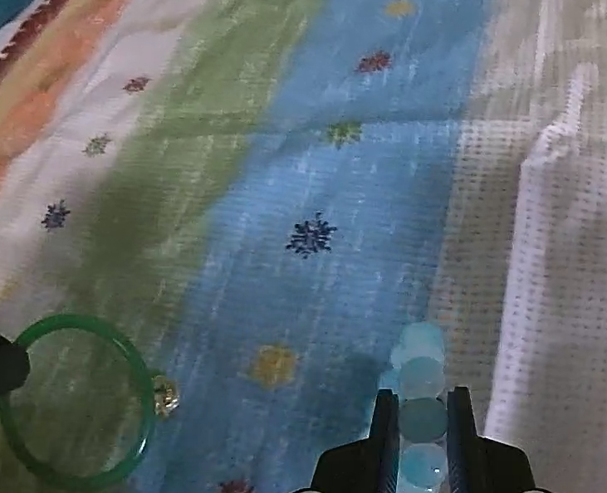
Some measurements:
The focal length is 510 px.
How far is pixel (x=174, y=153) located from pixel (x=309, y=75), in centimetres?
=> 9.0 centimetres
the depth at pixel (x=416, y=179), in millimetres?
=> 221 millimetres
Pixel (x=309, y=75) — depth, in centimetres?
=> 28.8 centimetres
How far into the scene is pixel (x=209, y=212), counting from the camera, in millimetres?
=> 259 millimetres
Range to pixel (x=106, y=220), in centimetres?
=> 28.8 centimetres
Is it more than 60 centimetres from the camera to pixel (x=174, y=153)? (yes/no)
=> no
